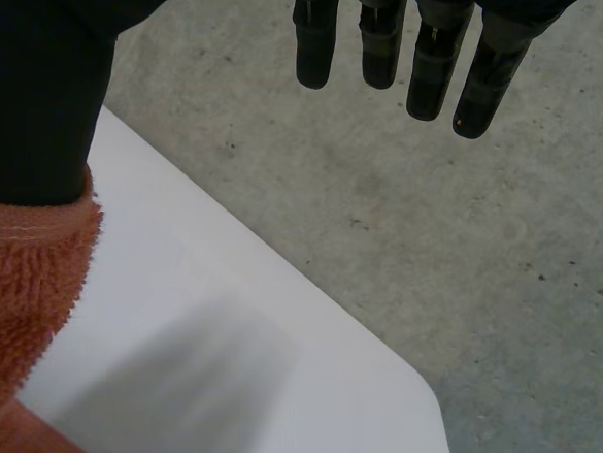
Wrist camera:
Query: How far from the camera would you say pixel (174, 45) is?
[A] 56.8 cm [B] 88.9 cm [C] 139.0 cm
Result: A
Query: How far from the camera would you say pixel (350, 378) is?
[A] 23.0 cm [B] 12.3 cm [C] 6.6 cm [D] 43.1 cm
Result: D
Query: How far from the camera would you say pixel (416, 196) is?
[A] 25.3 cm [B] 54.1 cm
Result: B
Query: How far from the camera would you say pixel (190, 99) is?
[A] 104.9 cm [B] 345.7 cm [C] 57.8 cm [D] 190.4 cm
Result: C
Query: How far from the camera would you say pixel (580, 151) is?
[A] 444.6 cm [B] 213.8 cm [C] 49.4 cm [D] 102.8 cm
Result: C
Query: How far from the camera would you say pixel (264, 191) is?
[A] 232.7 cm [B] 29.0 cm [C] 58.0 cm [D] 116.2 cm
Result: C
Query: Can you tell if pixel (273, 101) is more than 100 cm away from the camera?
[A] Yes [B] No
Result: B
